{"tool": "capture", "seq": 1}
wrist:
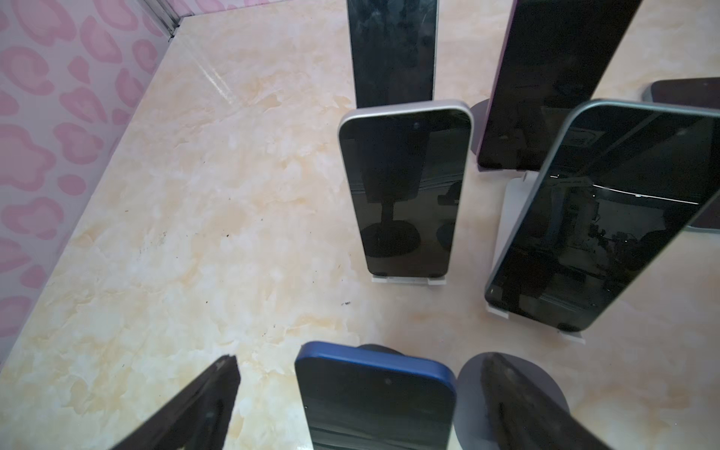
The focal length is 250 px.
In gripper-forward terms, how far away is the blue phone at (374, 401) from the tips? 0.6 cm
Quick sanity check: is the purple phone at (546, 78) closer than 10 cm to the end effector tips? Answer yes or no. No
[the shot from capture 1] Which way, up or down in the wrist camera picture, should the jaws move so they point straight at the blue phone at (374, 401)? Down
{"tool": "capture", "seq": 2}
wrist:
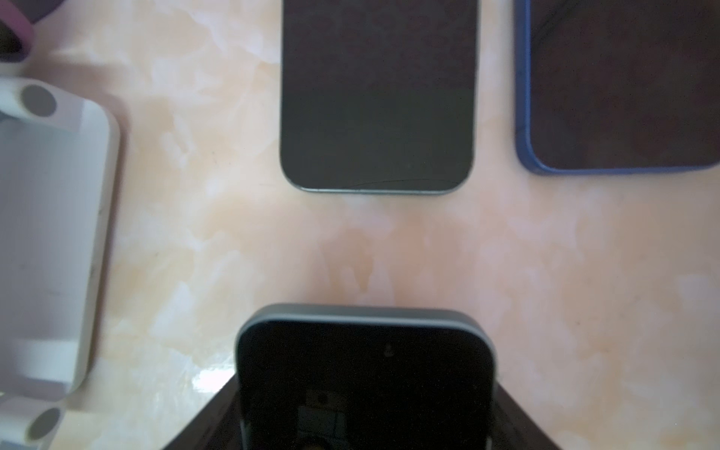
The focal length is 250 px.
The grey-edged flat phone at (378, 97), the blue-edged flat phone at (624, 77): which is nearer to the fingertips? The grey-edged flat phone
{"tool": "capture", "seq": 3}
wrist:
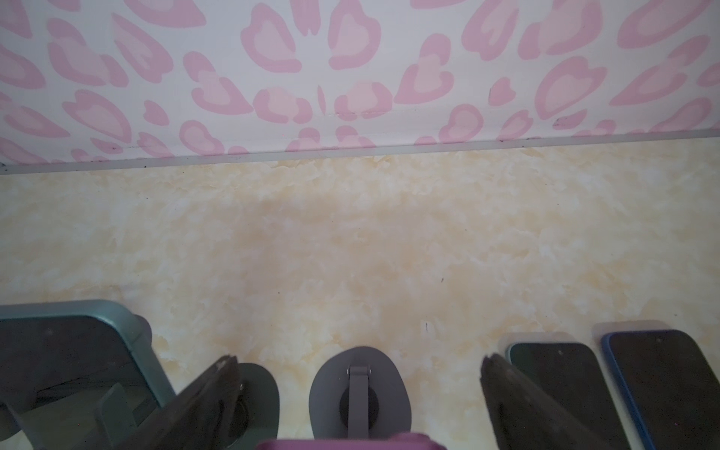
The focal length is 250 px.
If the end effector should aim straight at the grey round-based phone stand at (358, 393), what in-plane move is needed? 0.2 cm right, 11.6 cm down
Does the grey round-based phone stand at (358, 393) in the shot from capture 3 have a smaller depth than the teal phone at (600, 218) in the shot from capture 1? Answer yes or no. No
